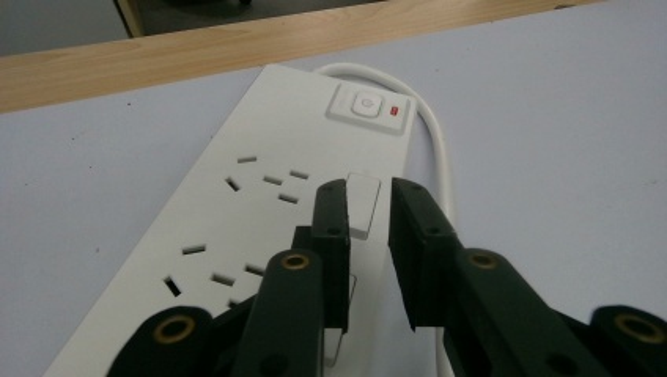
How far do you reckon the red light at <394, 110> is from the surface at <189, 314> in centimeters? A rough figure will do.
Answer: 14 cm
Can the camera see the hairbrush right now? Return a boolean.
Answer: False
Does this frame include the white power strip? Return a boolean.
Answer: True
